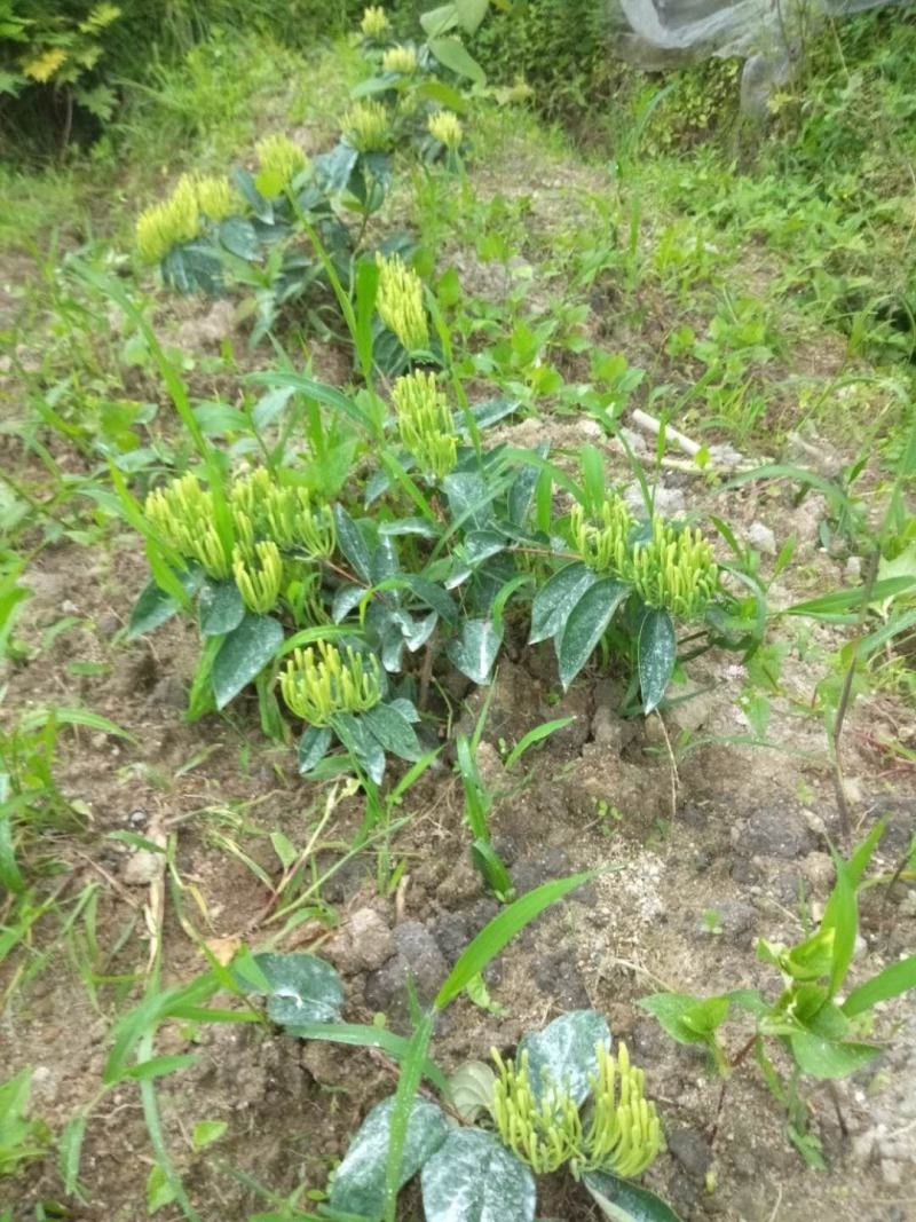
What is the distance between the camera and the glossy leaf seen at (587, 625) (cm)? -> approximately 88.3 cm
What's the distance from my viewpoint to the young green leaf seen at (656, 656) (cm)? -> approximately 87.5 cm
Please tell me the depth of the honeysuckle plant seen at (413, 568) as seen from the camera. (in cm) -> approximately 101.3 cm
